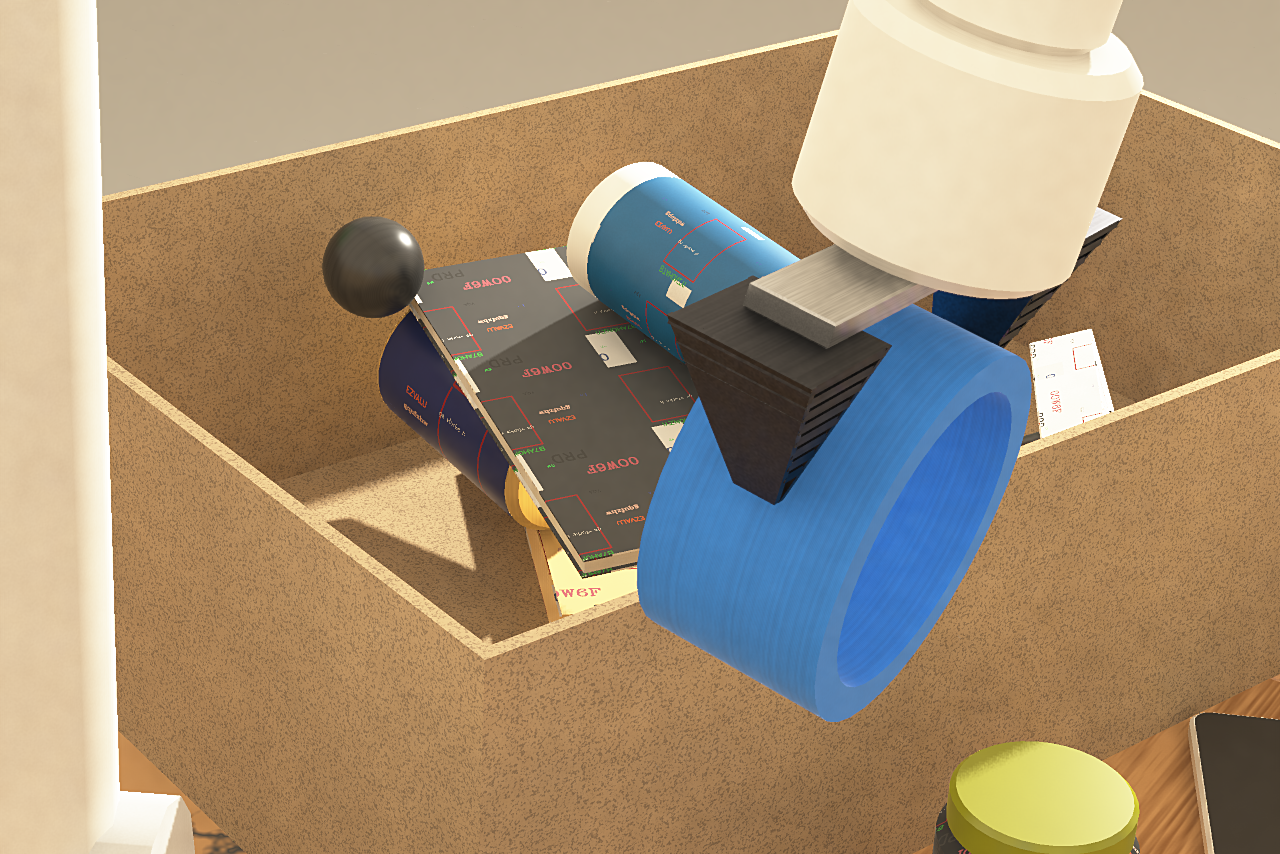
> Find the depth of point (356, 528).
1.22 m
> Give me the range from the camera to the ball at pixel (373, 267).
1.15 m
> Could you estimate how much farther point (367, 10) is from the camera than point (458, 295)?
3.12 m
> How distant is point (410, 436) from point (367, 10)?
3.10 m
